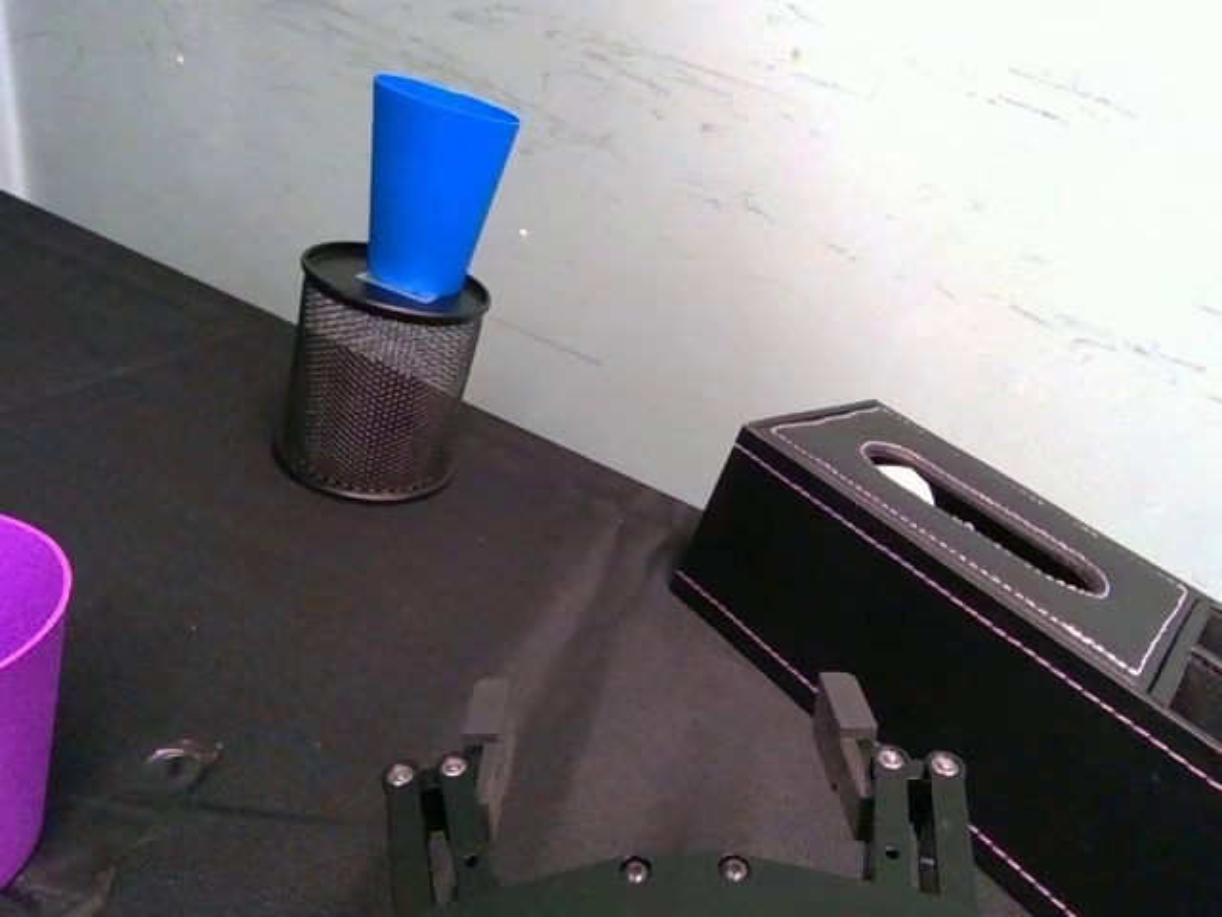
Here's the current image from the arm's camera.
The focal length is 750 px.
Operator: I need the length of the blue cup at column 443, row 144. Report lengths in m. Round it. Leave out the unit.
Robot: 0.10
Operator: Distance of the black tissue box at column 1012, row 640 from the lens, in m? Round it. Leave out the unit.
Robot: 0.26
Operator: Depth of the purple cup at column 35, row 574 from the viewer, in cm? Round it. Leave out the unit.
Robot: 17
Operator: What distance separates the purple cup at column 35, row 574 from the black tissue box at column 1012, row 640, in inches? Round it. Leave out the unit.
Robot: 11
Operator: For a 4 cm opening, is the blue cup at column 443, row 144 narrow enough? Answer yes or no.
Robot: no
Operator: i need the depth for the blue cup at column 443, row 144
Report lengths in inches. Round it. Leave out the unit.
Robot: 12
